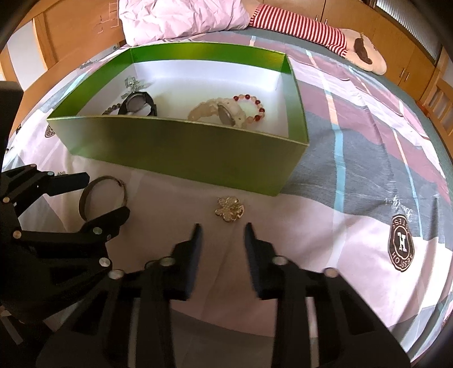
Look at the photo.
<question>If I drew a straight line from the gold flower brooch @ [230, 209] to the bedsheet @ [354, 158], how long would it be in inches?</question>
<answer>7.4 inches.</answer>
